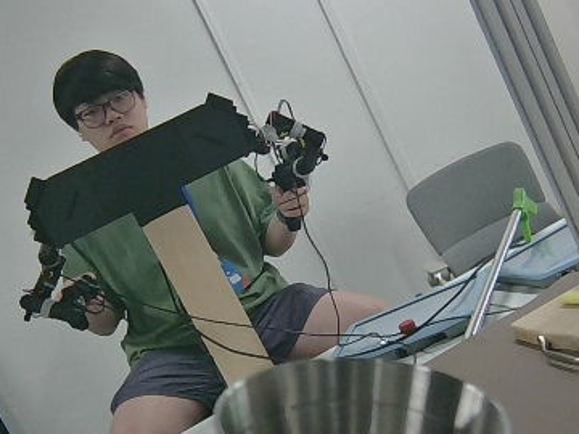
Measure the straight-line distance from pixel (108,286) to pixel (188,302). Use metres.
0.55m
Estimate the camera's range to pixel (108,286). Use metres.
1.85m
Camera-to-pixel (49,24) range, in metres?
2.59m
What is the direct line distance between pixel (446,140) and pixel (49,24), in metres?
1.49m
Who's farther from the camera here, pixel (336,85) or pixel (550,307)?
Pixel (336,85)
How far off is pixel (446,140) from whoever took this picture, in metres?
2.90m
